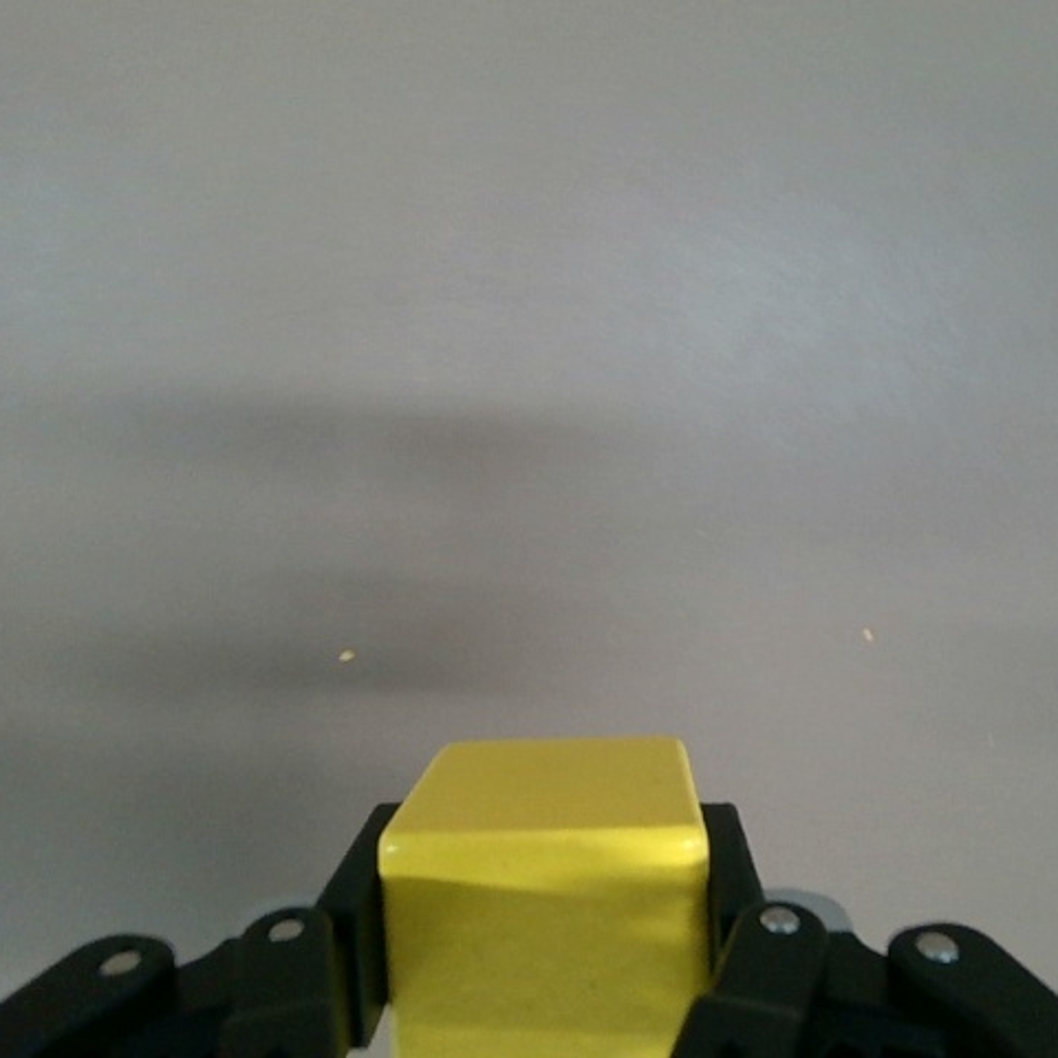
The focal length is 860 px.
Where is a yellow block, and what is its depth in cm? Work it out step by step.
Location: (545, 865)
Edge pixels: (384, 897), (704, 897)
Span in the image = 704 - 384 = 320 px
True span ~ 4.8 cm
Depth = focal length * true span / span in the image = 860 * 4.8 / 320 = 12.9 cm
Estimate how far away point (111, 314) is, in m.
0.376
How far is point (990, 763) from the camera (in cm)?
41.1
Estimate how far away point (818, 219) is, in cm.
36.4
